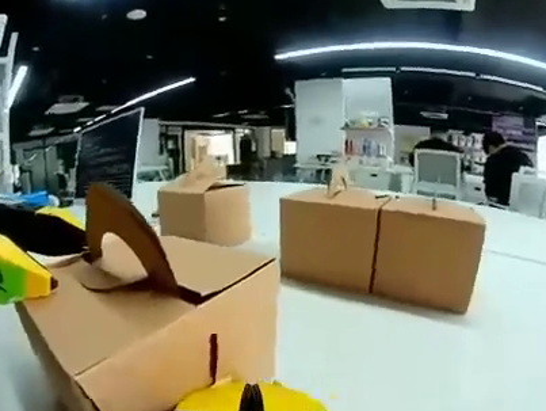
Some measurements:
Prompt: I want the one farther from the camera, the spot at pixel <86, 137> or the spot at pixel <156, 377>.
Response: The spot at pixel <86, 137>.

Prompt: Give me the range from the camera to the spot at pixel <374, 365>. [millimeters]
Response: 155 millimeters.

Prompt: depth from camera for the spot at pixel <354, 280>
[millimeters]
Response: 255 millimeters.

